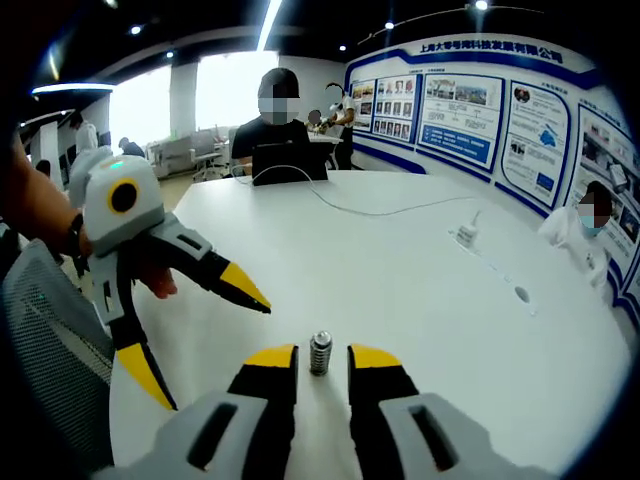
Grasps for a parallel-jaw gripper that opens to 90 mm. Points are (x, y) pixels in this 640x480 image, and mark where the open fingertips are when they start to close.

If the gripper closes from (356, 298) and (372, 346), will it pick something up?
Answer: No

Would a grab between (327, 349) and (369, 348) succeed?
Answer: No

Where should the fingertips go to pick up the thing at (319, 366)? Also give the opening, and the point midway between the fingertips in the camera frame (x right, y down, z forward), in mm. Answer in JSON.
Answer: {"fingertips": [[295, 377], [342, 339]], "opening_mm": 52, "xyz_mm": [-2, 86, 148]}

